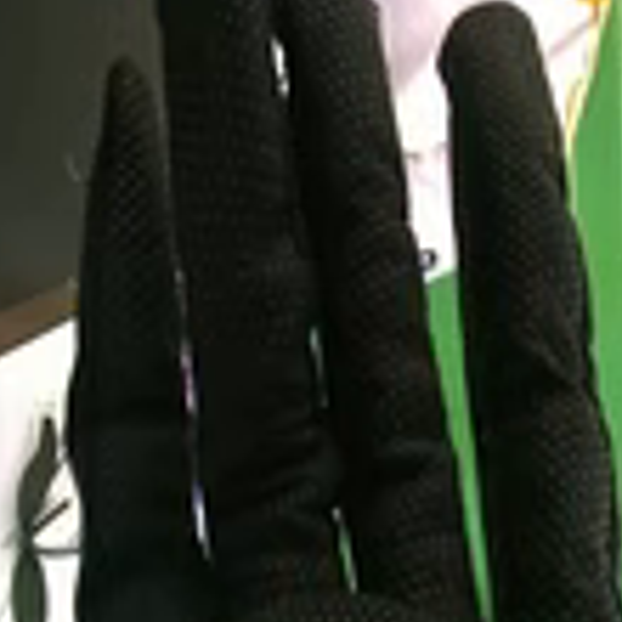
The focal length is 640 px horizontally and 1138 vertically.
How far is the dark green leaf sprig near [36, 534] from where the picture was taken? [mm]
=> 205 mm.
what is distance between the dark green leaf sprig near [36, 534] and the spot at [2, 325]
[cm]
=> 3.8 cm.
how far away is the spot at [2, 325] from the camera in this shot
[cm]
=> 19.7 cm.
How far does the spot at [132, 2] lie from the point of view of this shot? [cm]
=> 28.9 cm.
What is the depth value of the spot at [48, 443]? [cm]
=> 21.3 cm.
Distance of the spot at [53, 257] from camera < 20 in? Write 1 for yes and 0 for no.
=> 1
